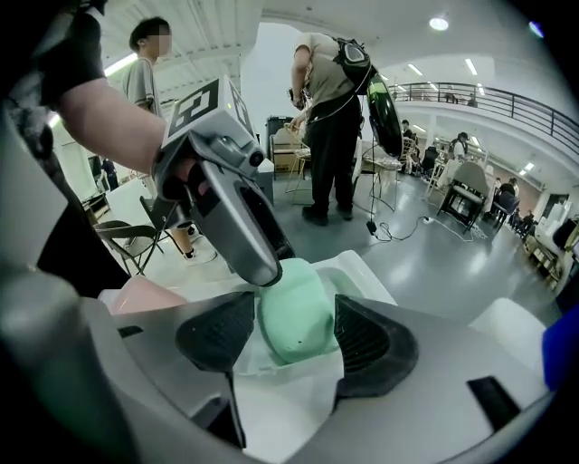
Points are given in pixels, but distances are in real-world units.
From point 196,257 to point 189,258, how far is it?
75 mm

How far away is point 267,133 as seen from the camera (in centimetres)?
231.0

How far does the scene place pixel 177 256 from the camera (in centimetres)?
112.7

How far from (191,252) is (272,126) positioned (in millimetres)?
2459

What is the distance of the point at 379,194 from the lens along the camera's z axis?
1.678 meters

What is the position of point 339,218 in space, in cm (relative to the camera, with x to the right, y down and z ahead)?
(45.1, -7.9, 123.0)

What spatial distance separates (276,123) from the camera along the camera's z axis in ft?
7.143

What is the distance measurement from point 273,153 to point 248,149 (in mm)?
2143

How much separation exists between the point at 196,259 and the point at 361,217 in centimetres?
161.0

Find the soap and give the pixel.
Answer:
(298, 313)

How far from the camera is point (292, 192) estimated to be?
1747mm

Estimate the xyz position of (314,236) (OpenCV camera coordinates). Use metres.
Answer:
(0.182, 0.068, 1.059)

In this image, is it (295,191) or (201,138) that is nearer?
(201,138)

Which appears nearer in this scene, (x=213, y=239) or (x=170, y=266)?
(x=213, y=239)

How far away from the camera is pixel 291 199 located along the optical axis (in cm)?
157.7

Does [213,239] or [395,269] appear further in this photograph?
[395,269]

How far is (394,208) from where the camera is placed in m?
1.373

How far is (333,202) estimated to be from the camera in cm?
149.3
